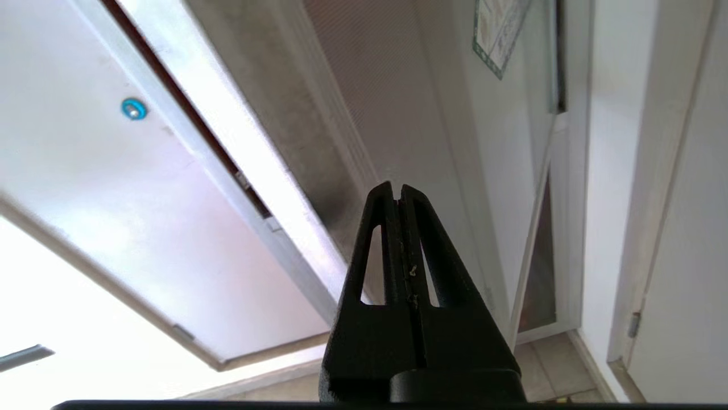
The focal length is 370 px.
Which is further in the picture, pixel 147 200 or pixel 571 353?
pixel 571 353

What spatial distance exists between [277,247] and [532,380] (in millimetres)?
977

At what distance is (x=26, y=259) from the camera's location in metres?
1.01

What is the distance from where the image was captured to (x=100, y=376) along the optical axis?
141.0 cm

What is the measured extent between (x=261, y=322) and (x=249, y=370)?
0.993ft

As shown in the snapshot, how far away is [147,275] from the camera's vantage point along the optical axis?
112.6 centimetres

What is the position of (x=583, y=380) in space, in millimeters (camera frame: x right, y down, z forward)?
(701, 558, 1157)

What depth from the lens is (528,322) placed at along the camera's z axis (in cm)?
108.5

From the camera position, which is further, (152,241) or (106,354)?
(106,354)

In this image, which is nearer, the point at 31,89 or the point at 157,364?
the point at 31,89

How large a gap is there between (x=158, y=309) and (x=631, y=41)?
1409 millimetres

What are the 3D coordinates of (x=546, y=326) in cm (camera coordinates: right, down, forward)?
(55.4, 36.6, 110.5)

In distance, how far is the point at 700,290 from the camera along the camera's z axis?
529 millimetres

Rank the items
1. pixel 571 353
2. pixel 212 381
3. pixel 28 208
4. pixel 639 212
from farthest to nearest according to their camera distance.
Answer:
pixel 212 381 → pixel 571 353 → pixel 28 208 → pixel 639 212

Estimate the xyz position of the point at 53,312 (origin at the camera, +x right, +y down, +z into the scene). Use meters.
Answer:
(-0.991, 0.342, 1.156)

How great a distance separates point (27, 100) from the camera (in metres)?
0.76

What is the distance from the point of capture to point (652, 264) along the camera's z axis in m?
0.64

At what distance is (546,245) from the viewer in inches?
34.32

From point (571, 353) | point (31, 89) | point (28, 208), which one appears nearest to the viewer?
point (31, 89)

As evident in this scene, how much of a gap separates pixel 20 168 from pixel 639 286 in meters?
1.38

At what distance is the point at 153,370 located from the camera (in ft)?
4.64

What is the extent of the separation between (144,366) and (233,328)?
40.2 cm

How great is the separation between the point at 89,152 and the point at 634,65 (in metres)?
1.06
